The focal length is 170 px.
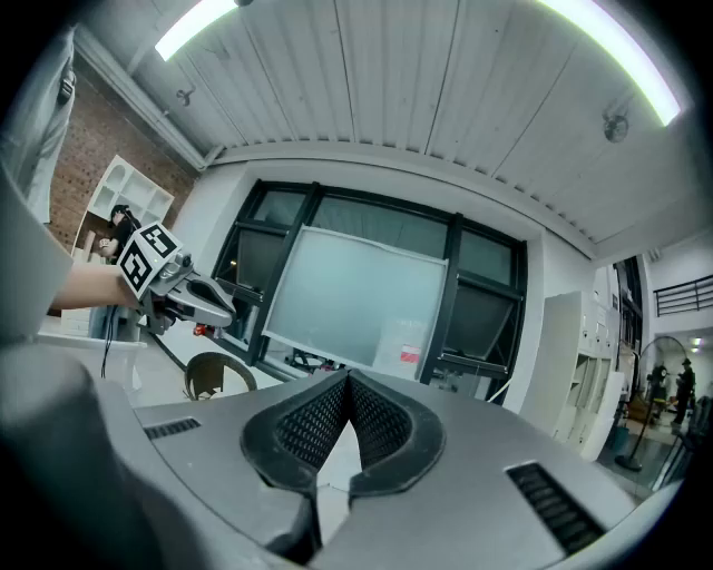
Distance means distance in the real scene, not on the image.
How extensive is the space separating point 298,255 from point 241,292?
749 mm

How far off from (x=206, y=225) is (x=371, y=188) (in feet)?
6.389

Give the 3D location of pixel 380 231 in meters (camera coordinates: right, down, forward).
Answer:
(0.263, -0.589, 1.781)

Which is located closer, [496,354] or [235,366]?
[235,366]

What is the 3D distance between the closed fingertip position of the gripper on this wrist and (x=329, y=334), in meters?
1.536

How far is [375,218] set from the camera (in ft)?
5.923

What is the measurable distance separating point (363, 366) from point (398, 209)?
1687 mm

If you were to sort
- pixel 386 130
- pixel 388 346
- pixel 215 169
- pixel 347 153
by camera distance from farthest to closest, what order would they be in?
pixel 215 169 > pixel 347 153 > pixel 386 130 > pixel 388 346

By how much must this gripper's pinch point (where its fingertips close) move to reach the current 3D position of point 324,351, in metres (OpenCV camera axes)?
(-0.296, 0.585, 1.434)

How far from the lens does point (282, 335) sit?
1.594 metres

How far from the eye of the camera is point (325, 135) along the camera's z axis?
1.370 m

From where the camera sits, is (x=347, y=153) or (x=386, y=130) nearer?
(x=386, y=130)

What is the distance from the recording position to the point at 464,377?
1512 millimetres

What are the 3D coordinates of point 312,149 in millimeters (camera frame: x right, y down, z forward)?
(-451, -1393, 1435)

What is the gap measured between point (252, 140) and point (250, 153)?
0.177 m

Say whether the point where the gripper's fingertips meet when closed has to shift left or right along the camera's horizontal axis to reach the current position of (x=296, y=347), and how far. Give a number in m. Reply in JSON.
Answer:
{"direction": "left", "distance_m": 0.580}

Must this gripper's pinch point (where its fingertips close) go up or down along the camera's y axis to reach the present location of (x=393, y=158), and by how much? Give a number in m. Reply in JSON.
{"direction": "up", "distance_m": 1.226}

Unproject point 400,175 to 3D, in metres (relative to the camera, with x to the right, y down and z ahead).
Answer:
(0.416, -1.034, 1.401)

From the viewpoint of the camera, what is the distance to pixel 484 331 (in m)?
1.519

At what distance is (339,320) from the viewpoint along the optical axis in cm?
157.5

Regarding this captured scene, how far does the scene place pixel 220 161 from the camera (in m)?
1.650

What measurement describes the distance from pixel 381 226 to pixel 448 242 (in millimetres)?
745

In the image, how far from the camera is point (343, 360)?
150.6 cm

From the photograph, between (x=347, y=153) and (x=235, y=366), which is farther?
(x=347, y=153)

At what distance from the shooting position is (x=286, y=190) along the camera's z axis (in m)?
1.943

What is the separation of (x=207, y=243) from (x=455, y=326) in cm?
282.3

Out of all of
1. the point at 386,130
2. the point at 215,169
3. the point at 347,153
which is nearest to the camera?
the point at 386,130
